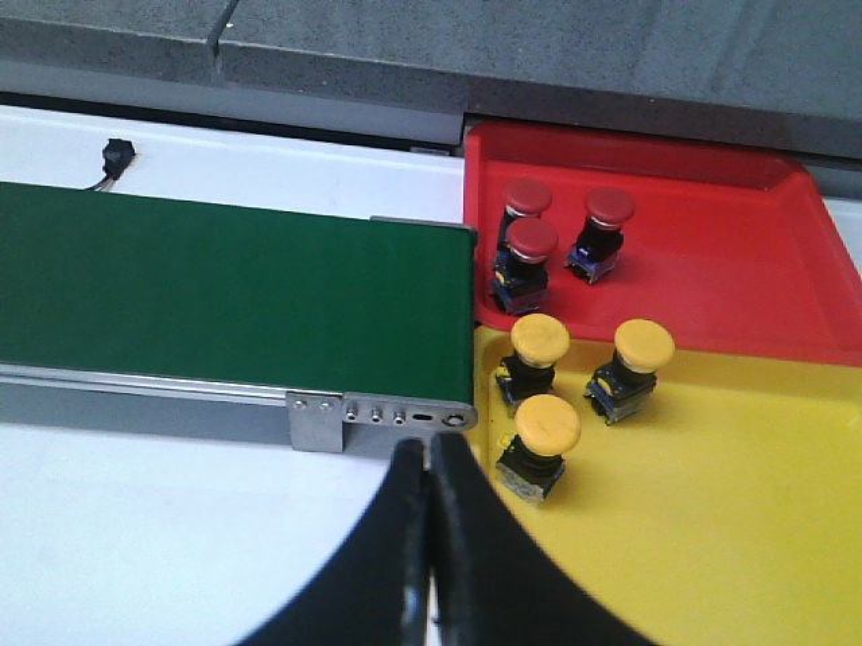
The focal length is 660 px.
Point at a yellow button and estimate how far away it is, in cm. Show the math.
Location: (546, 417)
Opposite edges: (517, 432), (578, 417)
Size in pixels = √((578 − 517)² + (432 − 417)²) = 63 px
Real size ≈ 3.7 cm
Depth = focal length × real size / size in pixels = 660 × 3.7 / 63 = 38.8 cm
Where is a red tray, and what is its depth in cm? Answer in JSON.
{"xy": [734, 256], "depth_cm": 59.2}
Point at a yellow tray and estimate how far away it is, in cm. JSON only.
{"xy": [705, 514], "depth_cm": 43.3}
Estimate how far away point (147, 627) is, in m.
0.364
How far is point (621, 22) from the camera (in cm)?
65.8
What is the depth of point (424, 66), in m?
0.573
